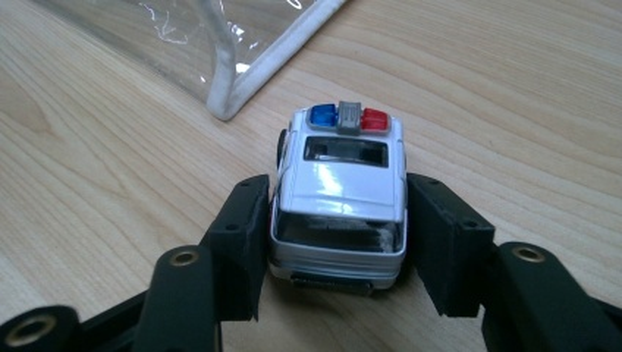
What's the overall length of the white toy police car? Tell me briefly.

About 0.050 m, I think.

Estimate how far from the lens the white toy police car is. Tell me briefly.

0.087 m from the camera.

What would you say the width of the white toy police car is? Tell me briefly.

0.033 m wide.

